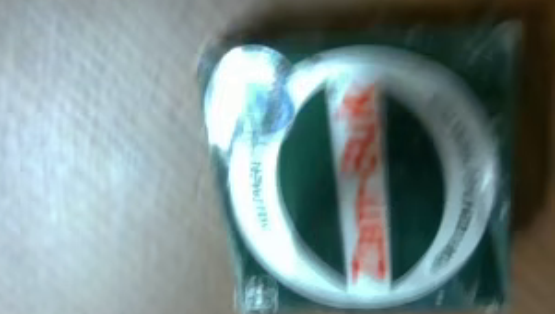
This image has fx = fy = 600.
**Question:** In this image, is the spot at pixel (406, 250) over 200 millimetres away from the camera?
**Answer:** nope

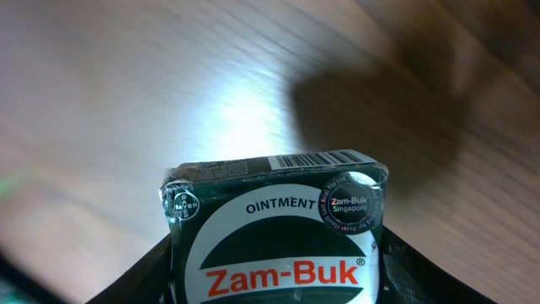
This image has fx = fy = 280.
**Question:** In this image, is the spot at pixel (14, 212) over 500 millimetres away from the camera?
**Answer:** nope

